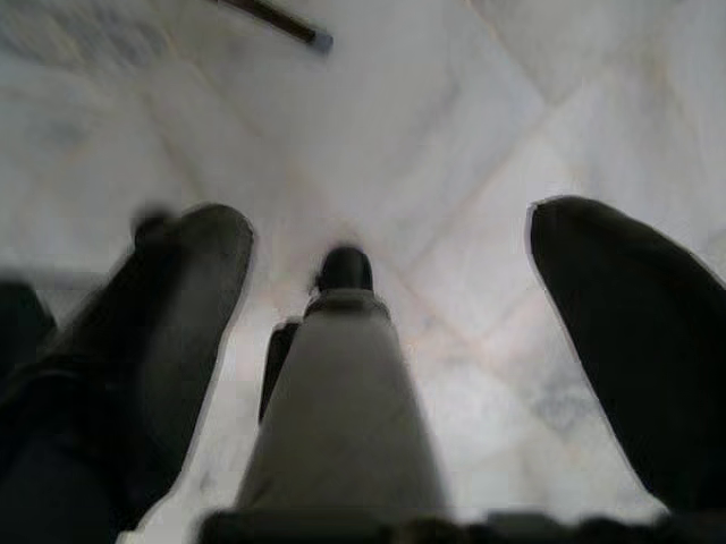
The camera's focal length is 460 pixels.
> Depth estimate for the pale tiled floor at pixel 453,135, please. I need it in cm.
57.7 cm
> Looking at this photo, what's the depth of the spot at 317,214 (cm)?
59.1 cm
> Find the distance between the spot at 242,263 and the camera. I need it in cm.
10.4 cm
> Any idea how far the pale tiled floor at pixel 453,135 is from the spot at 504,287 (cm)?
20.9 cm
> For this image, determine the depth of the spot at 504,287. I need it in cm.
60.9 cm
